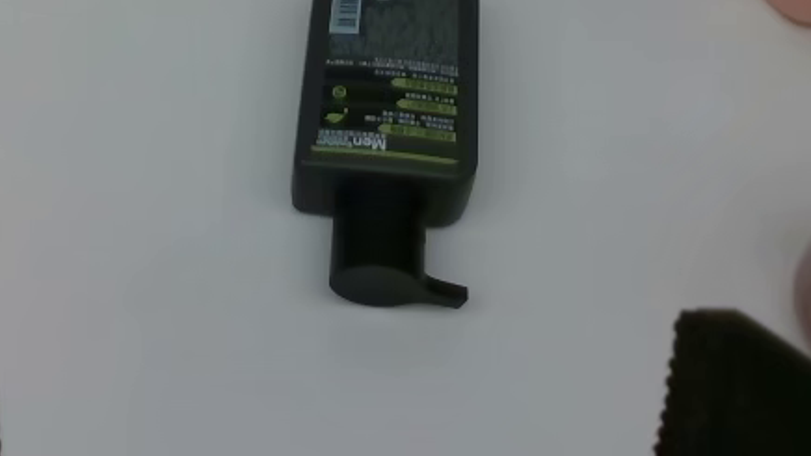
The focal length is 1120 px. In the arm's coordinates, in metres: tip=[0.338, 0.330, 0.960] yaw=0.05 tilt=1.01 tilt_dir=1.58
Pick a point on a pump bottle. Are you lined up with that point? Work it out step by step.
Pump bottle: at (387, 92)
Where the gripper would land, going straight down: below the image
Gap right in the image ≈ 0.045 m
Gap up in the image ≈ 0.179 m
Image right, in the arm's axes = (cos(yaw), sin(yaw)) = (cos(0.05), sin(0.05)) = (0.999, 0.050)
Image up, in the arm's axes = (-sin(yaw), cos(yaw)) = (-0.050, 0.999)
Move = gap right * image right + gap up * image up = 0.045 * (0.999, 0.050) + 0.179 * (-0.050, 0.999) = (0.036, 0.181) m
New position = tip + move = (0.338, 0.330) + (0.036, 0.181) = (0.374, 0.511) m
Distance to move = sqrt(0.036^2 + 0.181^2) = 0.185 m
Lined up (within 0.02 m)? 0.185 >= 0.02, so no
